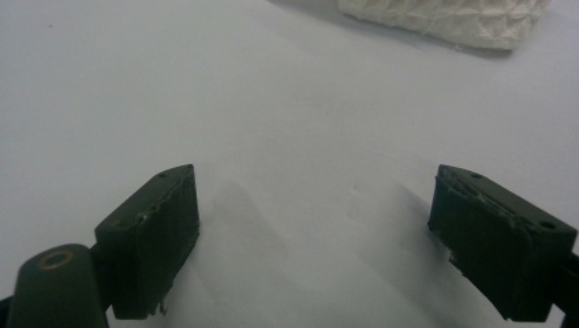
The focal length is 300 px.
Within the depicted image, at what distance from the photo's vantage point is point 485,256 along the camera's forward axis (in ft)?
0.223

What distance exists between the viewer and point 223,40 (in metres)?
0.145

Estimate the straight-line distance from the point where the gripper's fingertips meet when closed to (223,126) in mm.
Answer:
42

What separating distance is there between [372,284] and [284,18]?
13.2 cm

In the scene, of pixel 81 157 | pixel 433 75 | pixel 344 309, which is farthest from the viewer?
pixel 433 75

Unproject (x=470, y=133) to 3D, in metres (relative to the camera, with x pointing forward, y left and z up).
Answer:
(0.121, -0.074, 0.012)

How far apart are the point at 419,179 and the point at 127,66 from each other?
136mm

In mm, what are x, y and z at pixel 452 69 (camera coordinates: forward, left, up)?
(138, -77, 44)

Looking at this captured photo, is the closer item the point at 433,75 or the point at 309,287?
the point at 309,287

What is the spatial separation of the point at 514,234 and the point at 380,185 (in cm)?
5.1

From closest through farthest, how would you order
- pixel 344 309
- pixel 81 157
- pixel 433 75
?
pixel 344 309 → pixel 81 157 → pixel 433 75

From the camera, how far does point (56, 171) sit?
0.362 ft

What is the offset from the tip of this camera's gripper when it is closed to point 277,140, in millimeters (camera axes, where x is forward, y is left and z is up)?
(6, 13, 16)

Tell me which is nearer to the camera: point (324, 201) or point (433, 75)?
point (324, 201)

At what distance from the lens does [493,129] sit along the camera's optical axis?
4.81 inches

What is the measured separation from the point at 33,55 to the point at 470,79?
20.5 cm

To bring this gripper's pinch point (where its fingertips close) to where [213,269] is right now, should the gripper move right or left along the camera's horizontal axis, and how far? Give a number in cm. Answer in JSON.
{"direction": "left", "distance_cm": 3.3}

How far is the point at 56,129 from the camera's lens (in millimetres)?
119

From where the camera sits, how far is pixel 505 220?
2.45 inches

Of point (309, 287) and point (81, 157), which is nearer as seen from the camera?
point (309, 287)

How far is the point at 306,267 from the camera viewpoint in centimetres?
9.5

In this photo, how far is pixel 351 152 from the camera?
116 mm

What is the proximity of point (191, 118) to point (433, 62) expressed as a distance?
11.4cm

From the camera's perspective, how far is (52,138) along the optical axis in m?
0.117

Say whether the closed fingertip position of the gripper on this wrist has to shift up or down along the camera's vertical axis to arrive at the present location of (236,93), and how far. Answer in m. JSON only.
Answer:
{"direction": "up", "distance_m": 0.037}

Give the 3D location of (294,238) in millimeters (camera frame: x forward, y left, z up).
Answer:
(99, -2, -25)

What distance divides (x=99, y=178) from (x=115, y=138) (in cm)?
1.8
